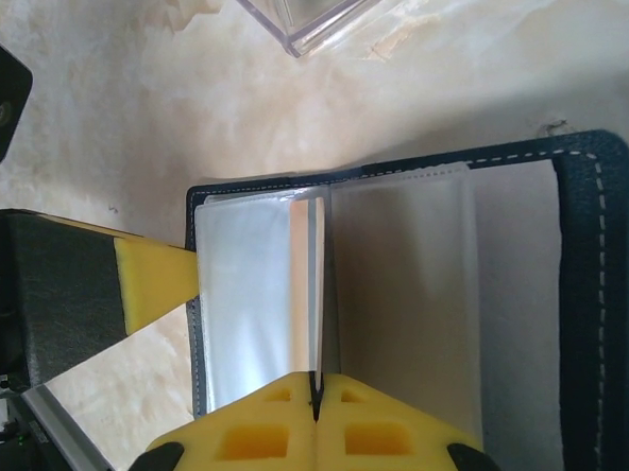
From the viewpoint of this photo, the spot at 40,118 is 33.1 centimeters away.
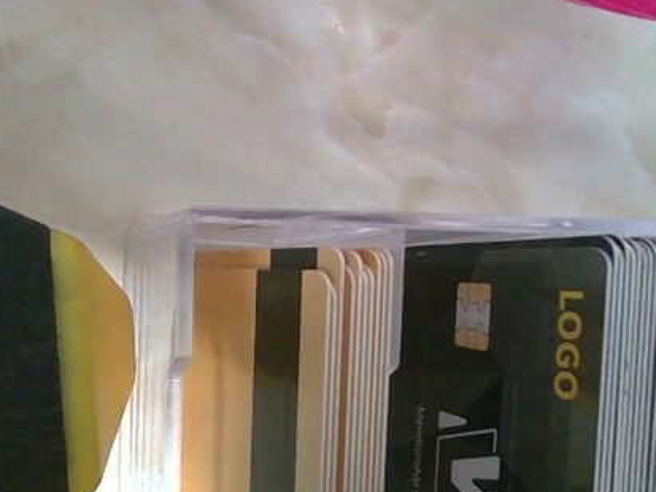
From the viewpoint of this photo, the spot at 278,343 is 9.2 centimeters away.
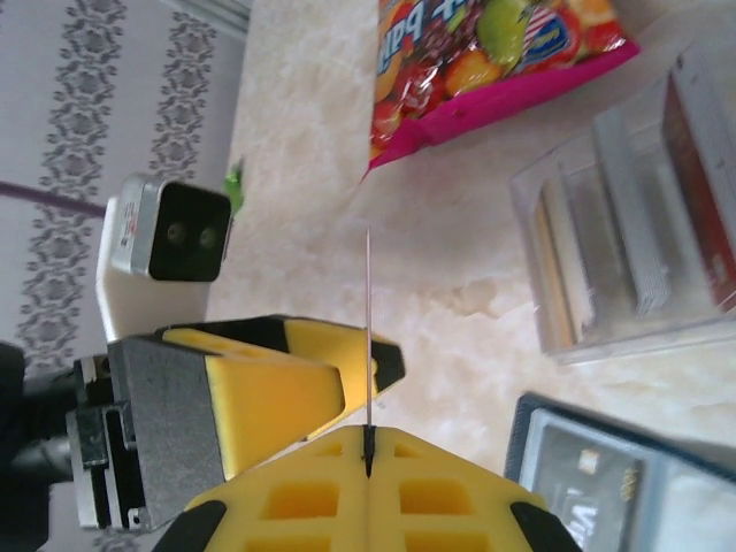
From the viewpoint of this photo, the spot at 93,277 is 66.6 centimeters away.
